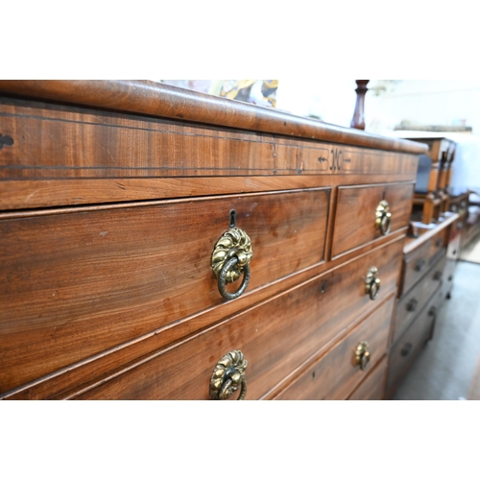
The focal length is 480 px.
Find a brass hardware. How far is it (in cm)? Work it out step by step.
Position in the image: (231, 261)
Edge pixels: (228, 299), (235, 228)
Apparent size = sqrt((235 - 228)**2 + (299 - 228)**2) = 71 px
True size ~ 9.0 cm
Depth = focal length * true size / apparent size = 480 * 9.0 / 71 = 60.8 cm
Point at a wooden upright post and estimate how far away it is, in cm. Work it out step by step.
Position in the image: (360, 105)
Edge pixels: (357, 129), (363, 80)
Apparent size = sqrt((363 - 357)**2 + (129 - 80)**2) = 49 px
True size ~ 10.3 cm
Depth = focal length * true size / apparent size = 480 * 10.3 / 49 = 100.9 cm
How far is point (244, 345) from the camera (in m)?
0.687
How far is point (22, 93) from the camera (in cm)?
44.5
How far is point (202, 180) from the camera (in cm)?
57.3
